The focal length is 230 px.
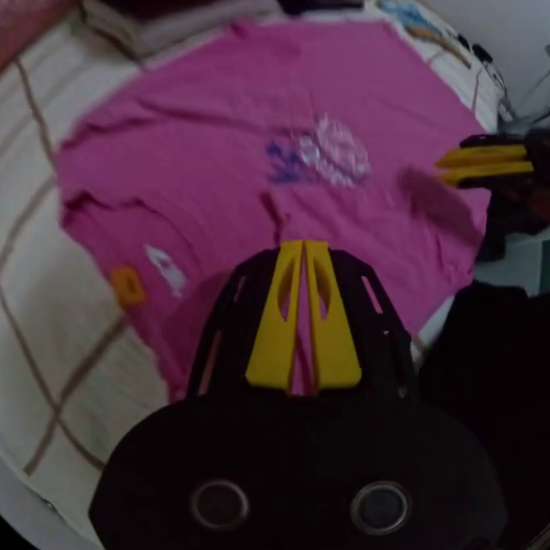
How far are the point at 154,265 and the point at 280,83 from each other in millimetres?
285

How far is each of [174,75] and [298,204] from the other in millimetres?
247

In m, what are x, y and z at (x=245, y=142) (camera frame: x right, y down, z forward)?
(-0.037, -0.153, 0.233)

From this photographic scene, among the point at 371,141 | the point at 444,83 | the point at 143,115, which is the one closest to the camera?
the point at 143,115

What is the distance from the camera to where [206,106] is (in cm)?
21.8

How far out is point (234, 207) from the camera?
22.8 cm

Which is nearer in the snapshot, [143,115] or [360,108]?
[143,115]

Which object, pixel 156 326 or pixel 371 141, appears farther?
pixel 371 141

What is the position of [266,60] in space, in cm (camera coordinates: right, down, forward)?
(-2.0, -31.8, 24.0)

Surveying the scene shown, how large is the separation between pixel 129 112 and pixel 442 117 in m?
0.592

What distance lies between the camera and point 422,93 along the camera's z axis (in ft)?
1.073

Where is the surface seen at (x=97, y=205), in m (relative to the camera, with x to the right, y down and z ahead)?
(-0.193, -0.068, 0.194)

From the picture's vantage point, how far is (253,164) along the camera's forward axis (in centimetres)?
23.4

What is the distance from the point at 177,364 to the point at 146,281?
3.33 inches

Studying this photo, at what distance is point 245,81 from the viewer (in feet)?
0.760

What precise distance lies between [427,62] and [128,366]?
0.920 metres

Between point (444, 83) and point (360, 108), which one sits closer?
point (360, 108)

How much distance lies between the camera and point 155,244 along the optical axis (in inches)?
8.01

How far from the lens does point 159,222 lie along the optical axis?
0.682 ft

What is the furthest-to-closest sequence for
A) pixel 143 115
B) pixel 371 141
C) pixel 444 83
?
pixel 444 83 > pixel 371 141 > pixel 143 115

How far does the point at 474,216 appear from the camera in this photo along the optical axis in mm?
317

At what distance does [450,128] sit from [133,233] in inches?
24.35

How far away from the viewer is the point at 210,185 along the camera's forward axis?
0.732 ft
